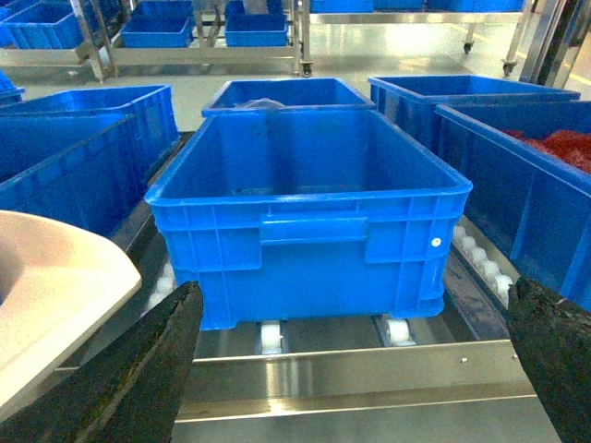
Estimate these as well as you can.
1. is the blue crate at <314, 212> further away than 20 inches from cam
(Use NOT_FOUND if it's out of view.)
no
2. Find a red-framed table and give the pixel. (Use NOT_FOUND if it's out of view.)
NOT_FOUND
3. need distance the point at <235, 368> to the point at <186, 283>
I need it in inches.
12.2 inches
